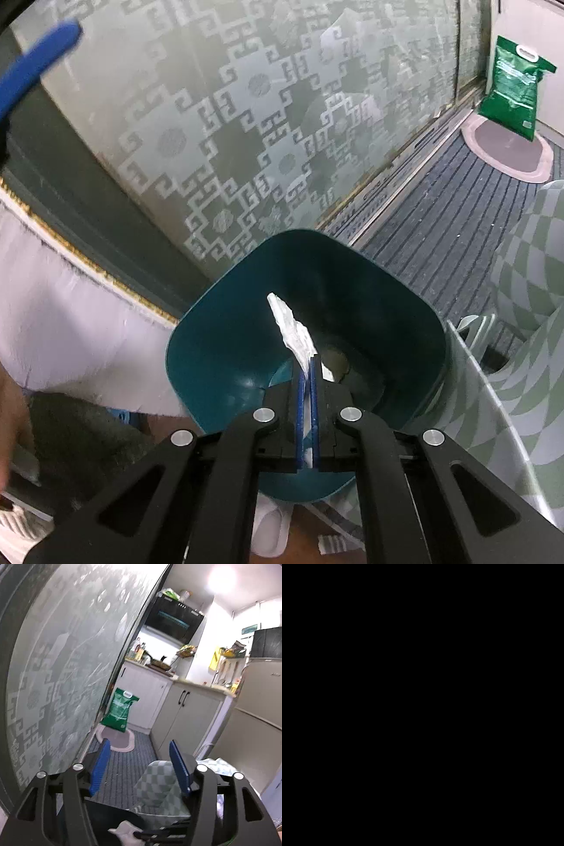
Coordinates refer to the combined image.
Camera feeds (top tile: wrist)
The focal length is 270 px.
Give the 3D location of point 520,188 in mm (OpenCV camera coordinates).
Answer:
(711, -299, 525)

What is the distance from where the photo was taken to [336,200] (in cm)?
45.1

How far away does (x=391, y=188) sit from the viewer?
0.55 metres

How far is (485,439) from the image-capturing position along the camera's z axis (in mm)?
78

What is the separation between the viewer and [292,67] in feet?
0.75

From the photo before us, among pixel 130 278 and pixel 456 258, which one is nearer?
pixel 130 278

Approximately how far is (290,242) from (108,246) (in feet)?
0.62

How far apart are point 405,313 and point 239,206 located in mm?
221

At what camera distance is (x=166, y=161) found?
213 millimetres

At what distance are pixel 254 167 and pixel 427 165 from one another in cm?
56.7

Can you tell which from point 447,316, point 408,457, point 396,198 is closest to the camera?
point 408,457

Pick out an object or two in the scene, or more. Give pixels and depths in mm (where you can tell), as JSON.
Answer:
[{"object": "crumpled white tissue", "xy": [292, 334], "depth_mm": 121}, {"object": "teal bin", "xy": [238, 347], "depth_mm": 368}, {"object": "oval rug", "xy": [511, 147], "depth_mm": 600}, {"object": "striped grey mat", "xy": [450, 208], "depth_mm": 560}, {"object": "green sack", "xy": [516, 91]}]

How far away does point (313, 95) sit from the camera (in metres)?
0.28

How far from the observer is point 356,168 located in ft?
1.44

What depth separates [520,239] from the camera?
6.98 inches

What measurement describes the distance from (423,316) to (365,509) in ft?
0.67

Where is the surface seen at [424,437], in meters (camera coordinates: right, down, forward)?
(0.041, 0.046, 0.060)

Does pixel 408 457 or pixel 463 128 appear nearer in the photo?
pixel 408 457
